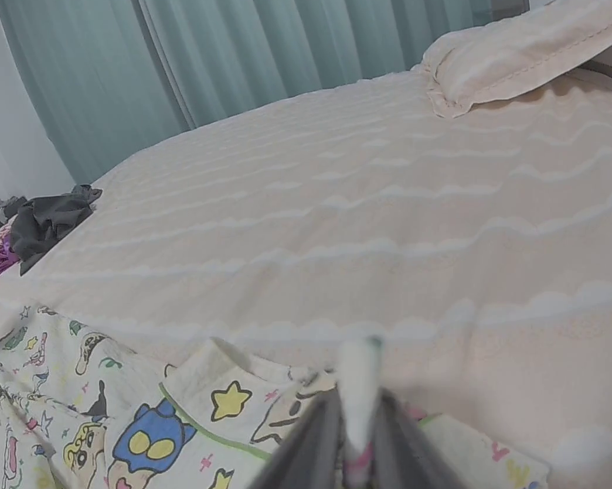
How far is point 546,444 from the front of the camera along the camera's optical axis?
86 mm

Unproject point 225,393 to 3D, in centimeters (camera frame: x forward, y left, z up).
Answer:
(13.3, 3.9, -6.9)

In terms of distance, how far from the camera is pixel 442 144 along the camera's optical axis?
1.103ft

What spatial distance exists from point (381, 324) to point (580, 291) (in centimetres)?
11.7

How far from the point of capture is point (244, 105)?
154.1 centimetres

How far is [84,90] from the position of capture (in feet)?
5.573

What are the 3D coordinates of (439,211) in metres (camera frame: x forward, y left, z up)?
(0.236, -0.112, 0.028)

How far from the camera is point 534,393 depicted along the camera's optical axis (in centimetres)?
10.4

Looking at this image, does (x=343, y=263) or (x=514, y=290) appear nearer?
(x=514, y=290)

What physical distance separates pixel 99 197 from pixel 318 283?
96.7 cm

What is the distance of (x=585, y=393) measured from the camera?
0.298ft

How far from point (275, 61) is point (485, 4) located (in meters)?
1.027

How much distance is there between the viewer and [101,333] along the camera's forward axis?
10.28 inches

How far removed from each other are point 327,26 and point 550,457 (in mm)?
1552

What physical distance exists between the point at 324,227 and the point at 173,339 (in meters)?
0.159

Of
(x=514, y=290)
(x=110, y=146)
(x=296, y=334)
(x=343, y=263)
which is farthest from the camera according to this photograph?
(x=110, y=146)

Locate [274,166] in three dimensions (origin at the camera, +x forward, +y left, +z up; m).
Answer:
(0.479, 0.051, 0.124)

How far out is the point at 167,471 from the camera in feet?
0.367

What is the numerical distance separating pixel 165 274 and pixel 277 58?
1.396 meters

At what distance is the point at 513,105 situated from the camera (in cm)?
38.0

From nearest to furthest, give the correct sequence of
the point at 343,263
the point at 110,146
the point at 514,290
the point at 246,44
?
the point at 514,290, the point at 343,263, the point at 246,44, the point at 110,146

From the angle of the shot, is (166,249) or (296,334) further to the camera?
(166,249)

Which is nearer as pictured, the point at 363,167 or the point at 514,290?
the point at 514,290
